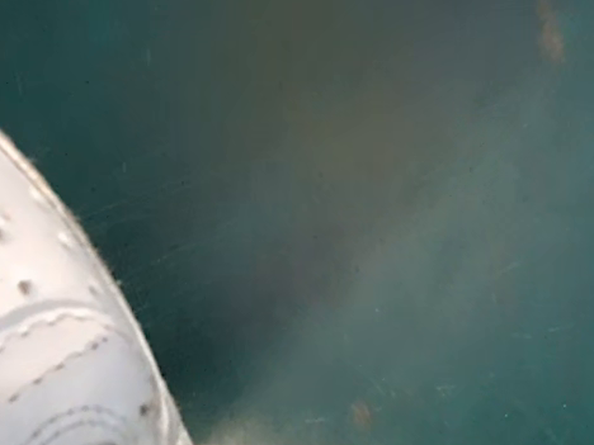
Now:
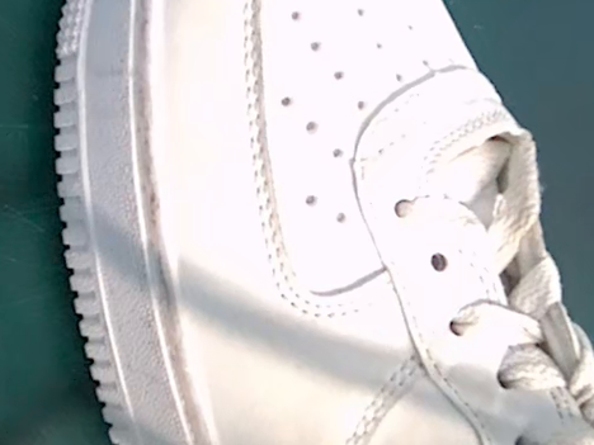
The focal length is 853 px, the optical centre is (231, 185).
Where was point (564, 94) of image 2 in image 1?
out of view
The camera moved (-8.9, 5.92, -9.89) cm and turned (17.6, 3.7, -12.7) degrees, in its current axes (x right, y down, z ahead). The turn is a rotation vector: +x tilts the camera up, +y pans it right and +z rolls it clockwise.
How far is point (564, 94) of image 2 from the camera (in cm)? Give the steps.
Same point in image 1: out of view, so can't triangulate
Depth ≈ 34.8 cm
